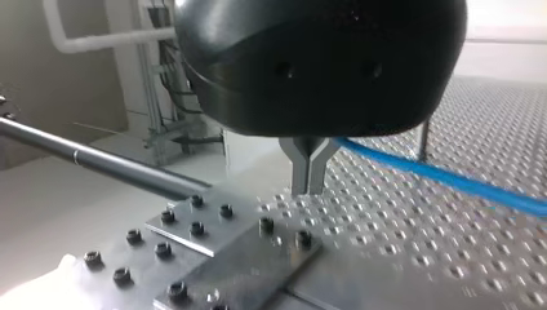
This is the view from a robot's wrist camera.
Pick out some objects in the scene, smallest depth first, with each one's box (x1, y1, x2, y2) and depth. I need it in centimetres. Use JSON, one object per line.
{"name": "black bolt", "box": [166, 282, 187, 304], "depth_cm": 20.9}
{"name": "black bolt", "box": [112, 267, 132, 287], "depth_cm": 22.4}
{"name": "metal plate", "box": [155, 225, 320, 310], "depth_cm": 22.6}
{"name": "metal plate", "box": [63, 230, 206, 310], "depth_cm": 23.1}
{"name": "black bolt", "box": [84, 251, 102, 269], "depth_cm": 23.9}
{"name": "black bolt", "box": [155, 243, 172, 258], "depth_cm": 24.7}
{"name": "black bolt", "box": [295, 230, 312, 249], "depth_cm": 24.9}
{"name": "black bolt", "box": [126, 229, 142, 245], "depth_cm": 26.2}
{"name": "black bolt", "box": [259, 217, 274, 234], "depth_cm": 26.4}
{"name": "metal plate", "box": [231, 78, 547, 310], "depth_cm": 26.5}
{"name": "black bolt", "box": [190, 222, 205, 236], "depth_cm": 27.0}
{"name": "metal plate", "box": [146, 191, 258, 257], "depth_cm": 27.4}
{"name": "black bolt", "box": [161, 211, 175, 223], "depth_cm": 28.5}
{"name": "black bolt", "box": [219, 204, 234, 218], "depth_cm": 29.2}
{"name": "black bolt", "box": [191, 195, 204, 208], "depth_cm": 30.8}
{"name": "metal rod", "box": [0, 118, 210, 200], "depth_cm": 41.5}
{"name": "white pipe", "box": [43, 0, 175, 53], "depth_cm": 153.1}

